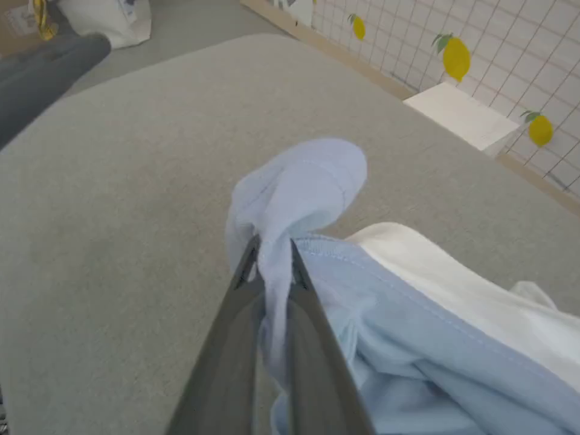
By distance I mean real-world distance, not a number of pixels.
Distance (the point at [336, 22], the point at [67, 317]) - 116.1 centimetres
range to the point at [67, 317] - 21.7 centimetres
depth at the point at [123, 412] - 18.2 centimetres
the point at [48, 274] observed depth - 23.6 centimetres
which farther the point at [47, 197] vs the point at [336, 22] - the point at [336, 22]
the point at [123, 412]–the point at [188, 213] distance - 15.9 centimetres
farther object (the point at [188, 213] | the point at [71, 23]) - the point at [71, 23]
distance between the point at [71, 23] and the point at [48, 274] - 140.4 centimetres
